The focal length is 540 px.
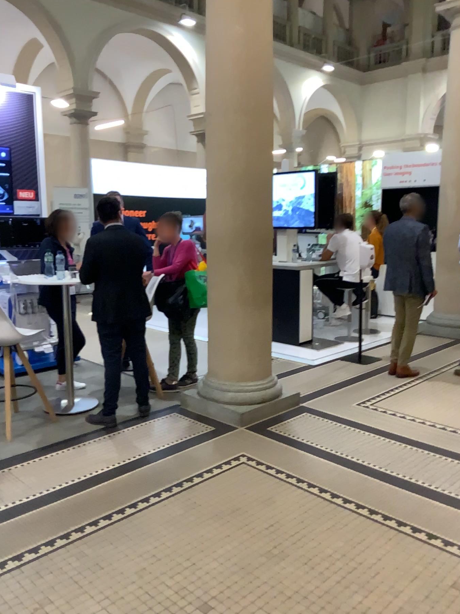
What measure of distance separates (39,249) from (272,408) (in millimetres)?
2421

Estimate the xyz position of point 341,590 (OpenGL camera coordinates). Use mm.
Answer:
(466, -1179, -2273)

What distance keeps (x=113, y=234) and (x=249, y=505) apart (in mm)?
2118

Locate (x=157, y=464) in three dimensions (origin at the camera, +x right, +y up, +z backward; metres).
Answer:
(-0.46, -0.99, -3.42)

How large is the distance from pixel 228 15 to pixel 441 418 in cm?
337

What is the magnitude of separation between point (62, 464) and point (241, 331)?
5.24 ft

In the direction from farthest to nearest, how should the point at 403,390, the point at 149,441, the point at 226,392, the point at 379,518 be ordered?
the point at 403,390 → the point at 226,392 → the point at 149,441 → the point at 379,518

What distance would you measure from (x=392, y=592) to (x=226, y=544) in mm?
773

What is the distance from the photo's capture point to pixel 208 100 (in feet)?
13.2

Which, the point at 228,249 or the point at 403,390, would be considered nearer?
the point at 228,249

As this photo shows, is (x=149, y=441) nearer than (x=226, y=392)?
Yes

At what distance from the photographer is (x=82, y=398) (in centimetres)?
461

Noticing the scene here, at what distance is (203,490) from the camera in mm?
3100

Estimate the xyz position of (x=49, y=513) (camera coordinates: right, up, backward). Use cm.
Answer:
(-95, -108, -286)

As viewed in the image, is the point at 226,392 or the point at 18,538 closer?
the point at 18,538

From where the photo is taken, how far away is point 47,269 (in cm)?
457

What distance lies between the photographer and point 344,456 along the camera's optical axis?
3527 millimetres

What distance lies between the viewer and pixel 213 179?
409 centimetres

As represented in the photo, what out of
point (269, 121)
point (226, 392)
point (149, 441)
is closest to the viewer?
point (149, 441)

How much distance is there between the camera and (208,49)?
13.0 ft

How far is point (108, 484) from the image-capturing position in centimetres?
316

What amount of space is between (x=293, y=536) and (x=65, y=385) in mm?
2862

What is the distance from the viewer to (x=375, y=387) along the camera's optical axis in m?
4.92
